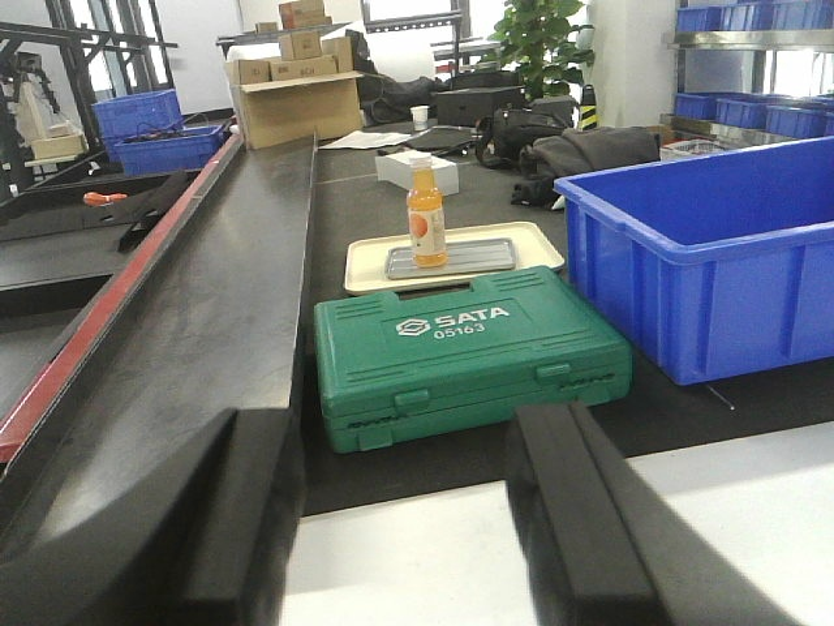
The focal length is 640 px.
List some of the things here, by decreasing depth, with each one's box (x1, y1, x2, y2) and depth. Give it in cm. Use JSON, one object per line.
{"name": "small blue plastic crate", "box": [116, 125, 223, 175], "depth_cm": 281.0}
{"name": "white paper cup", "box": [410, 106, 429, 130], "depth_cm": 254.2}
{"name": "cardboard box", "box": [270, 55, 338, 81], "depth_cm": 253.0}
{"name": "cardboard box", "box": [321, 37, 354, 72], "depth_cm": 252.0}
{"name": "cardboard box", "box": [278, 31, 322, 60], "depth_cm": 249.7}
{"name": "cardboard box", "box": [232, 72, 362, 149], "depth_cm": 248.1}
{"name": "cardboard box", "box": [225, 59, 270, 85], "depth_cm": 247.0}
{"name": "black case", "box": [435, 86, 526, 127], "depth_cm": 241.1}
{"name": "orange handled tool", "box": [83, 192, 128, 206], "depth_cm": 239.2}
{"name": "white box", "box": [375, 150, 459, 196], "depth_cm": 171.7}
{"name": "beige plastic tray", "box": [344, 222, 564, 295], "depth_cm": 116.5}
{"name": "orange juice bottle", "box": [407, 155, 448, 267], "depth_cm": 110.2}
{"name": "green tool case", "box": [314, 266, 632, 453], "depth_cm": 69.9}
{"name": "large blue plastic bin", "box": [556, 137, 834, 385], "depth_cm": 66.8}

